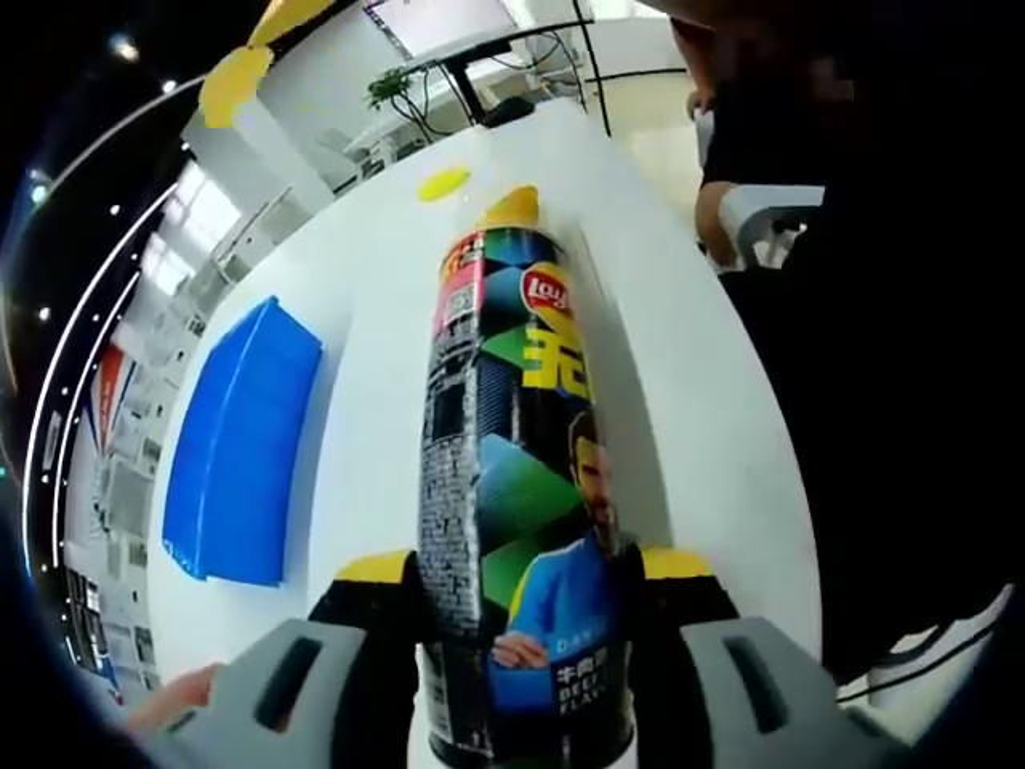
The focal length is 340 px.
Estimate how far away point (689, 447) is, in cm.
13.4
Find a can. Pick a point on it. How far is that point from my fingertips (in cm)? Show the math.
Where the fingertips would meet: at (519, 519), depth ≈ 12.4 cm
Can: at (521, 553), depth ≈ 7.6 cm
Ahead = object depth − fingertip depth = 7.6 − 12.4 = -4.8 cm
Right of the fingertips ≈ 0.1 cm
Down from the fingertips ≈ -1.0 cm
Straight-line distance = √(ahead² + right² + down²) = √((-4.8)² + 0.1² + (-1.0)²) = 4.9 cm
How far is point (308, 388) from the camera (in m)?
0.251
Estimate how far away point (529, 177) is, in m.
0.297
